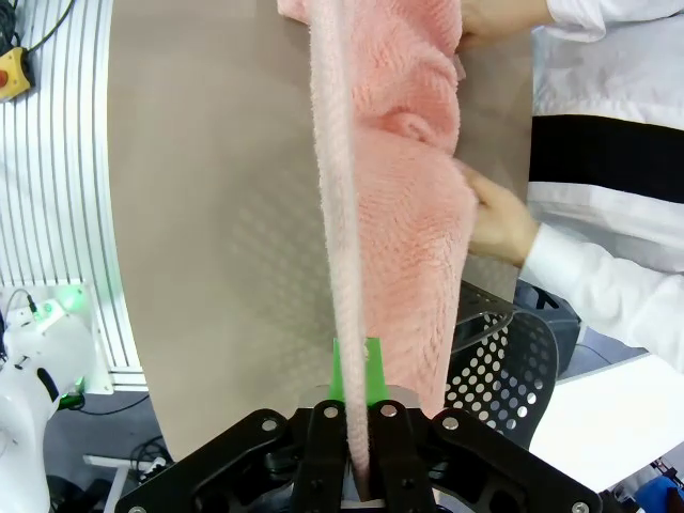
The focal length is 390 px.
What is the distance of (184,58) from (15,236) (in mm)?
492

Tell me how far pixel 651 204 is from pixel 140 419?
78.98 inches

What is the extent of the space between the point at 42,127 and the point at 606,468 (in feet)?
5.559

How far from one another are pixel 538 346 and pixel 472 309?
154mm

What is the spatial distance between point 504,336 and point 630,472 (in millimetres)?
1158

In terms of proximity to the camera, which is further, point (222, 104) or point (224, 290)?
point (224, 290)

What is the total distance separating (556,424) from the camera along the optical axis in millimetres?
743

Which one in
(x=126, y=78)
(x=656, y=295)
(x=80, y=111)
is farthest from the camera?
(x=80, y=111)

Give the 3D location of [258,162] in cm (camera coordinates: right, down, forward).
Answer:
(-10.6, -12.6, 46.5)

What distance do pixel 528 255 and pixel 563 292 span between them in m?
0.060

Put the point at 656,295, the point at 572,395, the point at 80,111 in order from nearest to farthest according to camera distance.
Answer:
the point at 656,295 → the point at 80,111 → the point at 572,395

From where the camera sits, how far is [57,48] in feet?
1.519

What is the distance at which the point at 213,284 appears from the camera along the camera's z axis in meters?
0.502

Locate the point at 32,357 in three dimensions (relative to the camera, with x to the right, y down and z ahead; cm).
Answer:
(-49.1, 14.9, 45.6)

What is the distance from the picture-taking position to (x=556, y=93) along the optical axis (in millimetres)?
450

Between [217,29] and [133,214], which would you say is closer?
[217,29]

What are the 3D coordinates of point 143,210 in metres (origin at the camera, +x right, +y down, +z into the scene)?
(-0.260, -0.070, 0.455)

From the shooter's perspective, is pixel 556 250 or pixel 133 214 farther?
pixel 133 214

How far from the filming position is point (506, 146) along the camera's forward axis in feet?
1.692

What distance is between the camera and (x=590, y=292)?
0.361 metres

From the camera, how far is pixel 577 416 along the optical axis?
754 millimetres

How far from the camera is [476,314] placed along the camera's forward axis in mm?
341

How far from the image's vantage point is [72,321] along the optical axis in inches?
22.93
